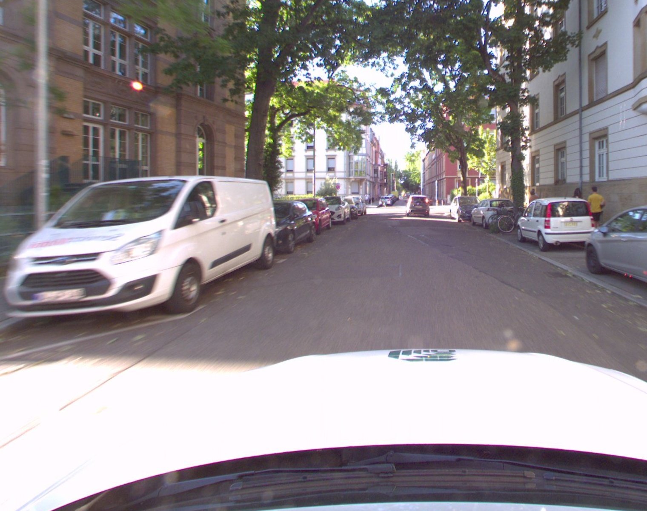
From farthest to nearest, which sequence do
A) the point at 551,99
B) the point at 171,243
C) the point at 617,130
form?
the point at 551,99 > the point at 617,130 > the point at 171,243

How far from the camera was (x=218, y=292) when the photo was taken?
7601 mm

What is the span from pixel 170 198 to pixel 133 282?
247 centimetres

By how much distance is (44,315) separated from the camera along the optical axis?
6.36 m

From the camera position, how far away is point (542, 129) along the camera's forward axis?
19527mm

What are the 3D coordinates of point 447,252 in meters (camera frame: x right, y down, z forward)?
(3.25, -0.05, 10.54)

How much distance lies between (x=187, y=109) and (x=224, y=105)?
389 centimetres

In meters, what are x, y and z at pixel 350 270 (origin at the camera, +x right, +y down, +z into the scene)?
(0.59, 0.29, 8.53)

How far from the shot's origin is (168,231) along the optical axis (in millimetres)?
6121

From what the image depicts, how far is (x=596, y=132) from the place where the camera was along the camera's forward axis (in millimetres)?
13718

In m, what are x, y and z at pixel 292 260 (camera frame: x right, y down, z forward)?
(-0.69, 0.08, 10.69)

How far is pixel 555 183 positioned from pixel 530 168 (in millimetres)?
4419

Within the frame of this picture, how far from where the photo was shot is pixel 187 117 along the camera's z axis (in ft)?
77.5

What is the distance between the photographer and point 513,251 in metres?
10.8

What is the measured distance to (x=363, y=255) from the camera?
1072 centimetres

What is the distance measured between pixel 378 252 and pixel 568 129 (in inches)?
480

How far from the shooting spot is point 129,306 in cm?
576

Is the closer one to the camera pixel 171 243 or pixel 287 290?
pixel 171 243

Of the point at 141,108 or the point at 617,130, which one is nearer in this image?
the point at 617,130

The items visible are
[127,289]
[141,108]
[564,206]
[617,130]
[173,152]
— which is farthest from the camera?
[173,152]

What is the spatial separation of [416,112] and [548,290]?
23.8m

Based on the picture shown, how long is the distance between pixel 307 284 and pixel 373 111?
2456 cm

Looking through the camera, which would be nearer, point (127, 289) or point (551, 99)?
point (127, 289)
